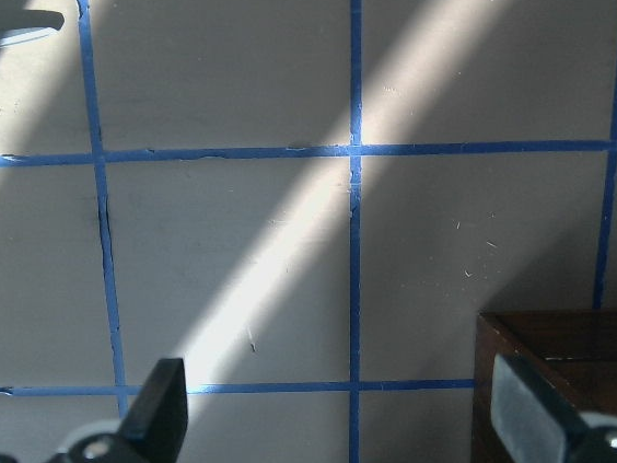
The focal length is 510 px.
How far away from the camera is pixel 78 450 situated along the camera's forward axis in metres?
0.095

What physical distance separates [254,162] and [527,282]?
28.7cm

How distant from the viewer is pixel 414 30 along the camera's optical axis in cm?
45.0

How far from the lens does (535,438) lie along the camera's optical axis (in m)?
0.116

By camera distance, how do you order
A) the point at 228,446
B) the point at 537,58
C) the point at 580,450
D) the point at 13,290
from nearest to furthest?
the point at 580,450 < the point at 537,58 < the point at 13,290 < the point at 228,446

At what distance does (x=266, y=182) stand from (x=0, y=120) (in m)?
0.247

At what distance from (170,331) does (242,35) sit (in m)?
0.287

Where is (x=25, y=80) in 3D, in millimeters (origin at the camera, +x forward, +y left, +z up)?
(455, 253, 135)

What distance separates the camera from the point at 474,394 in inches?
20.46

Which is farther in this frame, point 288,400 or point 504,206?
point 288,400

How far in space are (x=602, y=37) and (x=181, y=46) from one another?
37.1 centimetres

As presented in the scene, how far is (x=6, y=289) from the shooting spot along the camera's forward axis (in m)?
0.494

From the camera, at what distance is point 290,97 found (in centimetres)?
46.1

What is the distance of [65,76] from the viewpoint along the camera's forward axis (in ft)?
1.494

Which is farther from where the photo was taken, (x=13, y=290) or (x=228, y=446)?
(x=228, y=446)

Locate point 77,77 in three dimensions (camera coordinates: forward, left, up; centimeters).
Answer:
(45.6, 20.7, 13.8)

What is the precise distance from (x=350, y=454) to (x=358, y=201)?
266 millimetres

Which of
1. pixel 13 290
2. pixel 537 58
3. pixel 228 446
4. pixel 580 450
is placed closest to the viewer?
pixel 580 450

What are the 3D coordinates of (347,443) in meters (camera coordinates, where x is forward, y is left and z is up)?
(0.530, -0.040, -0.221)

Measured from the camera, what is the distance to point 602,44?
454 mm

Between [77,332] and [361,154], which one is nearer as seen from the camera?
[361,154]

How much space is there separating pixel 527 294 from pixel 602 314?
68 millimetres

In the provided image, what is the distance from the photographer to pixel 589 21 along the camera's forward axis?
1.476 feet
